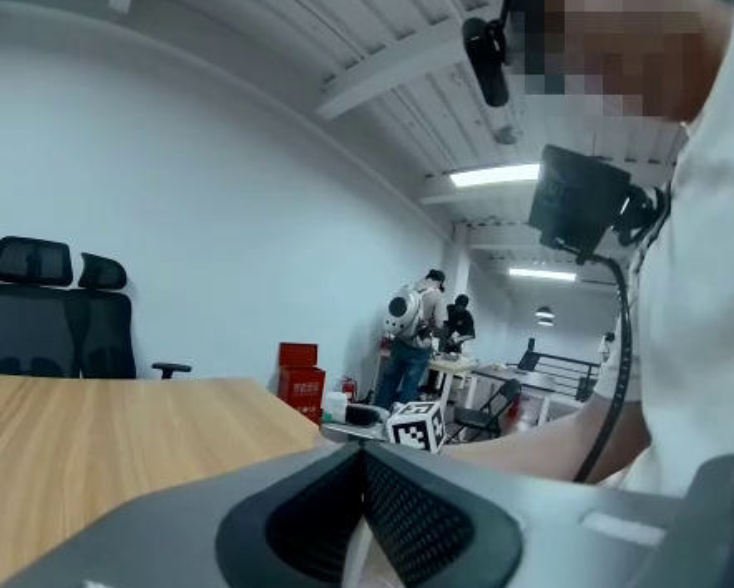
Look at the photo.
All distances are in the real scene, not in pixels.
<question>What distance separates pixel <500, 304> from pixel <349, 273>? Roughly is fine. Tell me briefly.</question>
<answer>Looks like 2.9 m.</answer>
<question>What distance separates pixel <515, 344> from pixel <500, 294>? Roughly is fine. Tell me briefly.</question>
<answer>Looks like 0.8 m.</answer>
<question>What distance separates pixel <251, 241> from pixel <484, 346>? Roughly is fine. Tell me briefly.</question>
<answer>Looks like 3.4 m.</answer>
